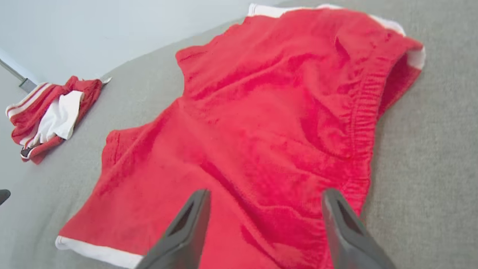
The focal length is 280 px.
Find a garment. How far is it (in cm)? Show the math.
Pixel: (45, 116)
Edges: (15, 142), (88, 80)
Size in the image = √((88 - 15)² + (142 - 80)²) = 96 px
True size ≈ 15.4 cm
Depth = focal length · true size / size in the image = 280 · 15.4 / 96 = 44.9 cm
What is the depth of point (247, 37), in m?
0.326
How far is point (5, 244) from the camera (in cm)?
37.7
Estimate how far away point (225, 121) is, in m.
0.250
